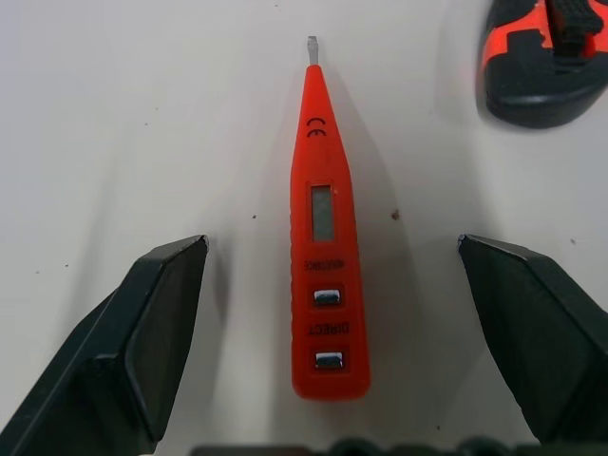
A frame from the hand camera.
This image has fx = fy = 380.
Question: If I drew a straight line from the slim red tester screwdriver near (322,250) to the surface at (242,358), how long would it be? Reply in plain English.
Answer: distance from the slim red tester screwdriver near (322,250) to the surface at (242,358) is roughly 3.5 centimeters

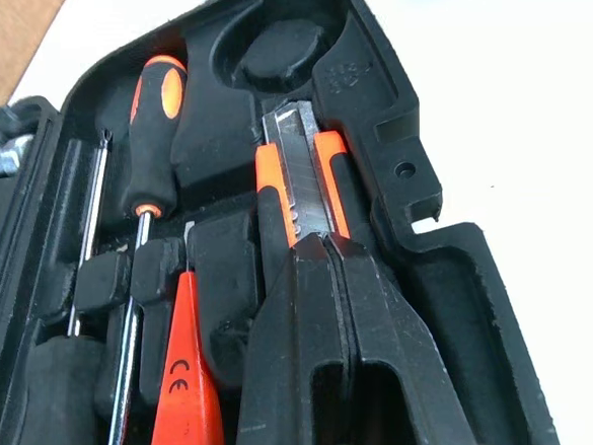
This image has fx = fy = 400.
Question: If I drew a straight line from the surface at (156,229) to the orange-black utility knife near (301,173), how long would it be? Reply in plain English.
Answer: distance from the surface at (156,229) to the orange-black utility knife near (301,173) is roughly 6.0 centimeters

